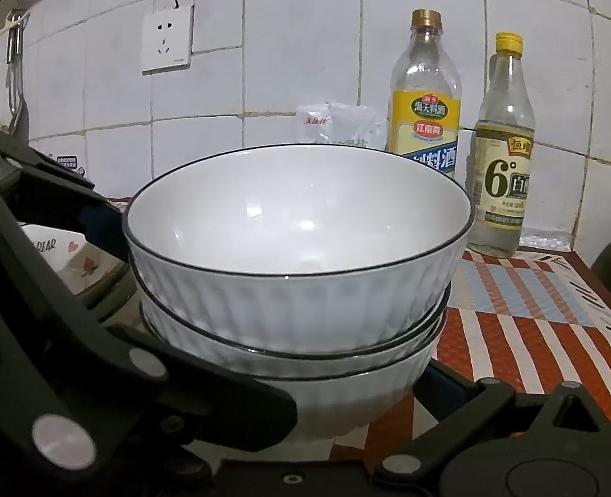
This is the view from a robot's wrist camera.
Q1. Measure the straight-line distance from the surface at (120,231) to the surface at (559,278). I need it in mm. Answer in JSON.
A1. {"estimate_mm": 391}

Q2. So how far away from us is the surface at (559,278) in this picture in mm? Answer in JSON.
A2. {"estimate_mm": 320}

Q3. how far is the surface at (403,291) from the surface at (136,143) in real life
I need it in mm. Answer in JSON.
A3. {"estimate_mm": 552}

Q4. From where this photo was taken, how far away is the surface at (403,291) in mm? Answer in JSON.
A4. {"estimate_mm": 79}

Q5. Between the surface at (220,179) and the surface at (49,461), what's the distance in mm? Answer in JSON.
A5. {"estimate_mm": 142}

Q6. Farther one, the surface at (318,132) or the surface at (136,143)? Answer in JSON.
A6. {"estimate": "surface at (136,143)"}

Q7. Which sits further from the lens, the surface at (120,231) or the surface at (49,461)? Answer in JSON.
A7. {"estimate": "surface at (120,231)"}

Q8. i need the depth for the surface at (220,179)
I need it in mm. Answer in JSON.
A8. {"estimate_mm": 159}

